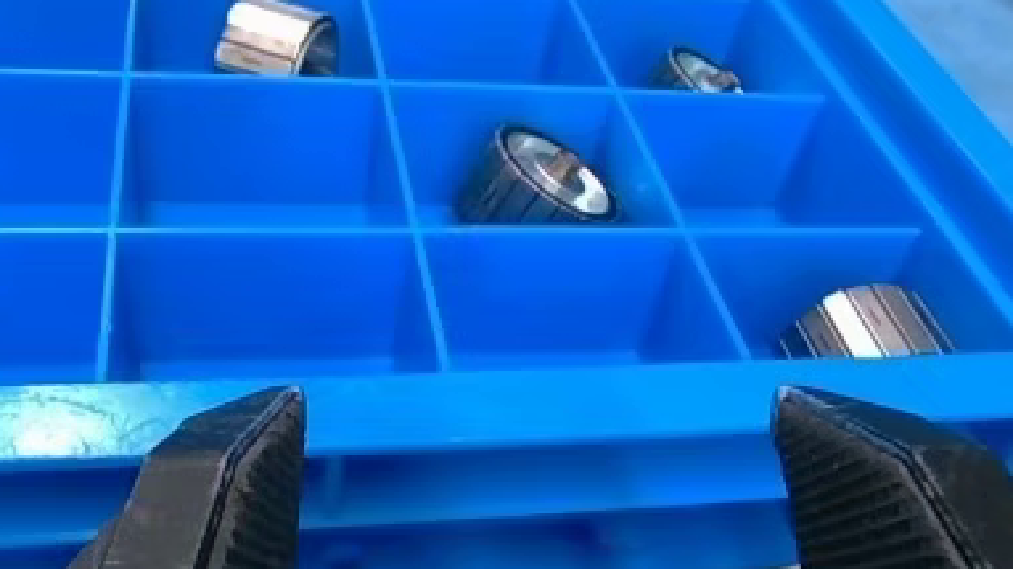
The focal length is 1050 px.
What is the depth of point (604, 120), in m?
0.24
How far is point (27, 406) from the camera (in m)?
0.13
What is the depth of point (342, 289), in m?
0.20
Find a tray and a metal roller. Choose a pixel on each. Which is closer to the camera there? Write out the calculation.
Tray: at (162, 260), depth ≈ 18.9 cm
Metal roller: at (527, 181), depth ≈ 22.3 cm
Comparison: 18.9 < 22.3
Closer to the camera: tray
